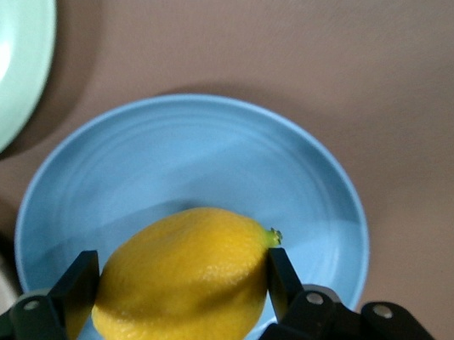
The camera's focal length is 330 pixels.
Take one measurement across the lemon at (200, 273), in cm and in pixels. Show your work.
Real size ≈ 6.9 cm
Opposite edges: (102, 273), (266, 273)
Size in the image = 266 - 102 = 164 px
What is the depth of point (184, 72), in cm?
17.9
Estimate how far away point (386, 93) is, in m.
0.180
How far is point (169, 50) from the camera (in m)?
0.176
